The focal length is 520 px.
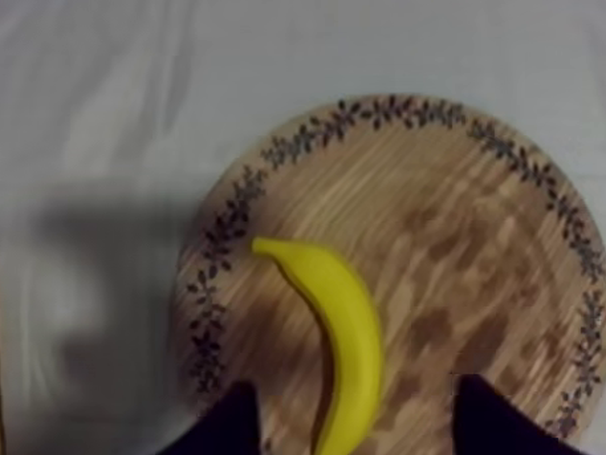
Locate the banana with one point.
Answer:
(338, 337)

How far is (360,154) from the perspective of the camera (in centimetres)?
39.5

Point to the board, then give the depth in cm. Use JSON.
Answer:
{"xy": [499, 263], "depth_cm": 37.5}

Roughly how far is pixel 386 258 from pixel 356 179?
0.211 ft

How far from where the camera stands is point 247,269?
1.217ft

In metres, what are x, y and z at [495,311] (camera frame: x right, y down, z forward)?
(0.145, 0.064, 0.367)

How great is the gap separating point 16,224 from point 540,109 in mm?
453

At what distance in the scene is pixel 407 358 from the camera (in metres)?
0.361

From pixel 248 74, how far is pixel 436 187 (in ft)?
0.583

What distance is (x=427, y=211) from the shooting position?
38.6 cm

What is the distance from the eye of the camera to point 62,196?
0.375 meters

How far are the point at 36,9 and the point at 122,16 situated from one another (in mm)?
91

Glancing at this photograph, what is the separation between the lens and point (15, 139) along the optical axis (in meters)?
0.379

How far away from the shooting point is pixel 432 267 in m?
0.378

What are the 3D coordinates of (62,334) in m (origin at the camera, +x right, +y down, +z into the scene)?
(-0.185, 0.082, 0.357)

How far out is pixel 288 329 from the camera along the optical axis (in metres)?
0.362
